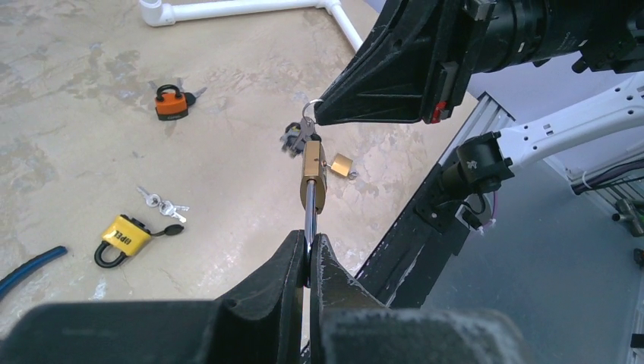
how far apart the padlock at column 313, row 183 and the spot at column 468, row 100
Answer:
0.730 m
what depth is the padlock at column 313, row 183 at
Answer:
0.154 m
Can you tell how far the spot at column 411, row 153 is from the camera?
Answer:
0.647 m
